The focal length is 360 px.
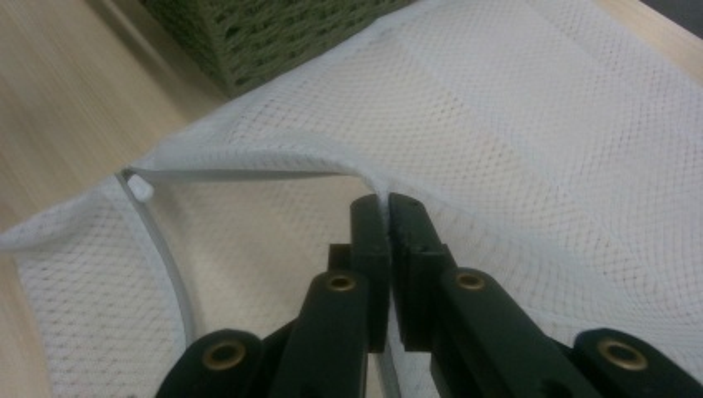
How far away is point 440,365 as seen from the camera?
0.071 metres

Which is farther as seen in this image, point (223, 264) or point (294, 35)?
point (294, 35)

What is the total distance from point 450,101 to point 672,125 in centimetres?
17.5

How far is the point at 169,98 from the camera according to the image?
26.2cm

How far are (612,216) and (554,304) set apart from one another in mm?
82

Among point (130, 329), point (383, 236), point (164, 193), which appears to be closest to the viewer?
point (383, 236)

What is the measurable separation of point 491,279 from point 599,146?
0.253 meters

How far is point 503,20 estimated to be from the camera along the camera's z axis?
0.311m

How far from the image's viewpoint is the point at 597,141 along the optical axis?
0.265 m

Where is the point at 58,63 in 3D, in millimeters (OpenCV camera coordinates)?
(-219, -102, 269)

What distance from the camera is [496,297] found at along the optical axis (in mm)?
65

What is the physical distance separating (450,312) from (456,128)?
216mm

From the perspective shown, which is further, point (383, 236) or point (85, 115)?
point (85, 115)

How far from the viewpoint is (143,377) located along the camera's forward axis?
0.190m

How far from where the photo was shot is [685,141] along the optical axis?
0.889 feet

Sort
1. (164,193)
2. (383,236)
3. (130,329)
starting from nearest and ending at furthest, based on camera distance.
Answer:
1. (383,236)
2. (130,329)
3. (164,193)

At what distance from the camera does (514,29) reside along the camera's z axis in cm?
30.7

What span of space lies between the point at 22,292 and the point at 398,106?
0.261 m

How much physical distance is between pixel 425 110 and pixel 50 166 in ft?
0.847

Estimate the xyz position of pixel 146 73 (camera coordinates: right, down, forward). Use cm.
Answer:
(-15.3, -9.4, 27.0)

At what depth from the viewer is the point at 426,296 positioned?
0.252 ft

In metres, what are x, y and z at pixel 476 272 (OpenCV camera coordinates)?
(0.025, 0.015, 0.073)
